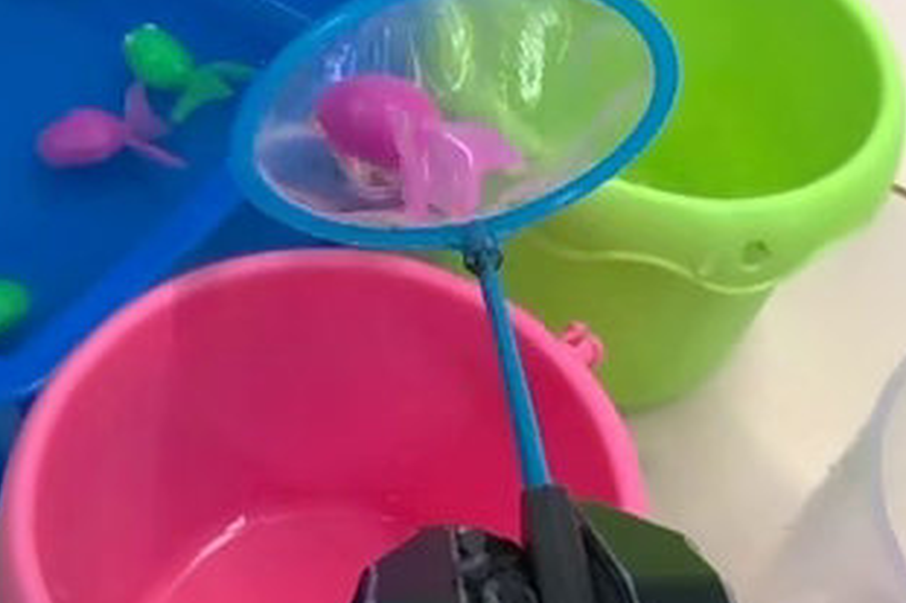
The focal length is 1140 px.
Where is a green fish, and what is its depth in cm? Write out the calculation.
Pixel: (155, 53)
Opposite edges: (123, 55), (221, 98)
Apparent size = sqrt((221 - 123)**2 + (98 - 55)**2) = 107 px
Real size ~ 3.2 cm
Distance = focal length * real size / apparent size = 1140 * 3.2 / 107 = 34.1 cm
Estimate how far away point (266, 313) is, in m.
0.227
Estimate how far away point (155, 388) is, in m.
0.227
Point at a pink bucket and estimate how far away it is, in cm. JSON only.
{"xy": [292, 409], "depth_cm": 24.8}
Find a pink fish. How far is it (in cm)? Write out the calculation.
Pixel: (80, 141)
Opposite edges: (48, 126), (167, 126)
Apparent size = 167 - 48 = 119 px
Real size ~ 3.3 cm
Distance = focal length * real size / apparent size = 1140 * 3.3 / 119 = 31.6 cm
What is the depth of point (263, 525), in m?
0.269
